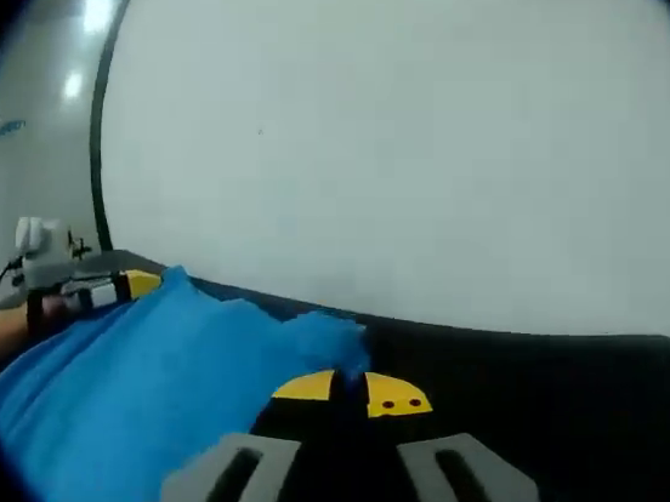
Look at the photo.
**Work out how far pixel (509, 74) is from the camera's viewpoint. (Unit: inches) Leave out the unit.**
3.7

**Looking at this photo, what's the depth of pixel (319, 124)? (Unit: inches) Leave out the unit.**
6.5

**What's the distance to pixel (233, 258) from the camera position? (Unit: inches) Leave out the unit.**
10.4

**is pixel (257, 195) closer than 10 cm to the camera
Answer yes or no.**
no

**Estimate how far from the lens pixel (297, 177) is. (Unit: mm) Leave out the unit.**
187

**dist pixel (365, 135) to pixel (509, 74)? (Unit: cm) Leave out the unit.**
10.0

